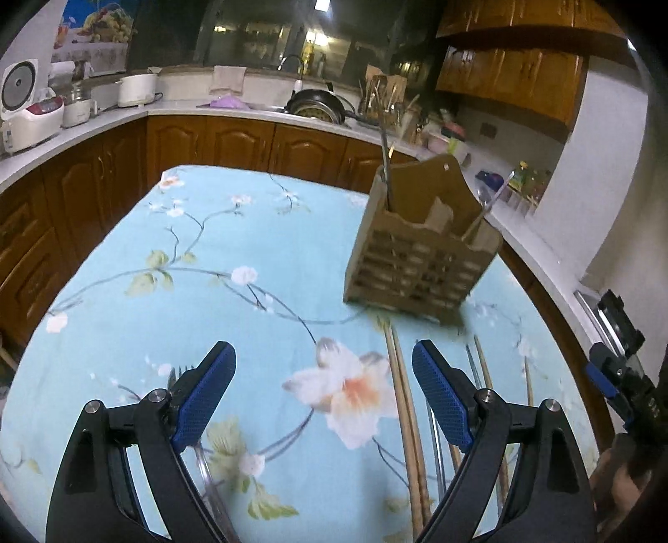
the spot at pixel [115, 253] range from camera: 0.247 metres
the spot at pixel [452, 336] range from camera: 0.286 metres
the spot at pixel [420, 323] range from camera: 0.291 metres
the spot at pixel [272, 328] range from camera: 0.238 metres
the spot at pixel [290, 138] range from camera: 1.084 metres
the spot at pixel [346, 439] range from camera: 0.172 metres
